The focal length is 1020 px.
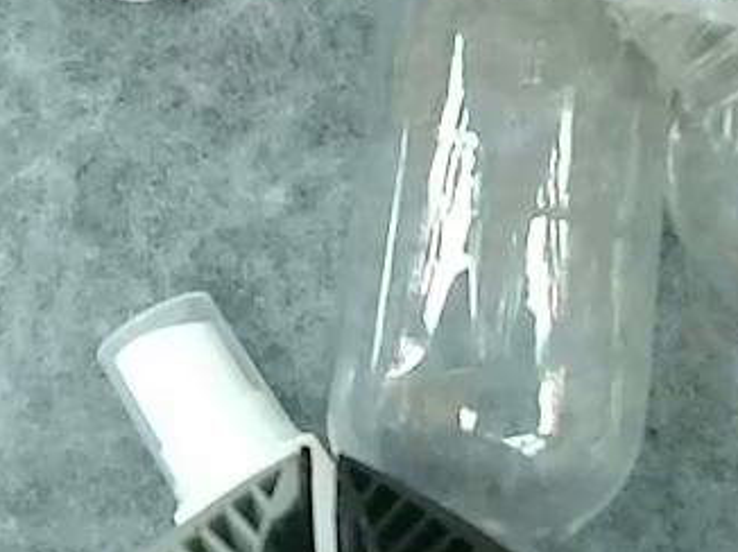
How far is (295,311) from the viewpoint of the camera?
6.18 inches

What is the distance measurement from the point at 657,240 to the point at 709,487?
0.038 metres

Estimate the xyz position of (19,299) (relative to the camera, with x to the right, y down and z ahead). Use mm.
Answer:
(-53, 4, 160)

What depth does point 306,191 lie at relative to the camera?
16.1cm

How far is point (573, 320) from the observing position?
141mm

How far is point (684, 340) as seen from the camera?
0.153 m

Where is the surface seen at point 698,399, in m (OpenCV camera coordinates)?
(0.050, 0.019, 0.152)

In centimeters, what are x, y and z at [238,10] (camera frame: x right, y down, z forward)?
(-2.1, -4.2, 17.0)

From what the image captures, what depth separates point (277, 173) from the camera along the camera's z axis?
0.163 metres

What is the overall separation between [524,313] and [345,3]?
0.063 meters

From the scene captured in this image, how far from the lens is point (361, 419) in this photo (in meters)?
0.142

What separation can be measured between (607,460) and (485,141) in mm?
48

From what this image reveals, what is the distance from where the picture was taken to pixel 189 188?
16.3cm

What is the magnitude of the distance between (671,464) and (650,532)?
0.035 feet

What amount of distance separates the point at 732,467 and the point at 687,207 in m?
0.040

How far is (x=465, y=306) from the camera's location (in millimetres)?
140

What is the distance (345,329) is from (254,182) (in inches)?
1.19

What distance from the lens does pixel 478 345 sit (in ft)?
0.456
